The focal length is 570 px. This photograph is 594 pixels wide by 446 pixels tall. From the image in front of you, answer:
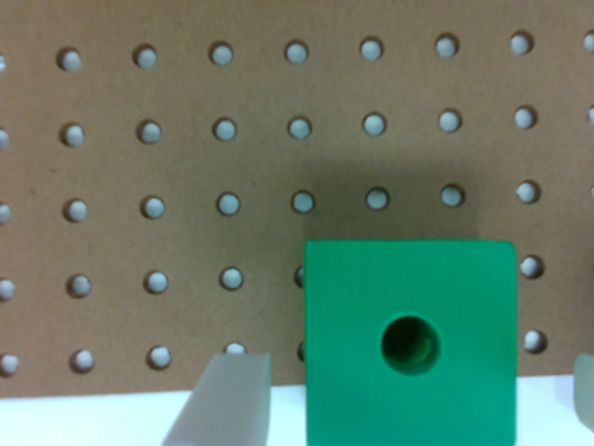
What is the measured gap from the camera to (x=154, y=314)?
0.608 feet

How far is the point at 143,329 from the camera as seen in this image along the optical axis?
18.5 centimetres

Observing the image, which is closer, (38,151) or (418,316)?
(418,316)

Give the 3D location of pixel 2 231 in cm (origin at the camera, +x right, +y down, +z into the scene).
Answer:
(-9.5, 0.3, 18.5)

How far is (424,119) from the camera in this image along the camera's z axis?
0.613 ft

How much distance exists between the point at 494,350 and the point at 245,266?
0.079 metres

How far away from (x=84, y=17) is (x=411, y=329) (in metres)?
0.145

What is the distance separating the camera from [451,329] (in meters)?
0.157

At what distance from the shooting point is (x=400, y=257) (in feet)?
0.513

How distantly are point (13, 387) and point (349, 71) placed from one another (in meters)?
0.149

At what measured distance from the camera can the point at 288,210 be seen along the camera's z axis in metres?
0.186

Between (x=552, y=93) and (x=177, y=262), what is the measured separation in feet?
0.440

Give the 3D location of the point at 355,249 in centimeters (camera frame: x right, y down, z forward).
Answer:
(1.6, 0.8, 15.7)

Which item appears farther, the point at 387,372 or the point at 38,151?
the point at 38,151

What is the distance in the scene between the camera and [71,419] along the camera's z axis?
18.7cm

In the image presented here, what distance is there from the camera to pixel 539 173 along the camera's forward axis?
187mm

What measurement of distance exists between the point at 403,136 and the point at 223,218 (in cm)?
6.5

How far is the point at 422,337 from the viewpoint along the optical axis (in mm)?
174

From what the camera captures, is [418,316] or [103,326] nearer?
[418,316]

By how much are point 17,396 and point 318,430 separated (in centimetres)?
10.0

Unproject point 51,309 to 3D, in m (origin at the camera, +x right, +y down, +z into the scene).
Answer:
(-0.080, 0.028, 0.185)
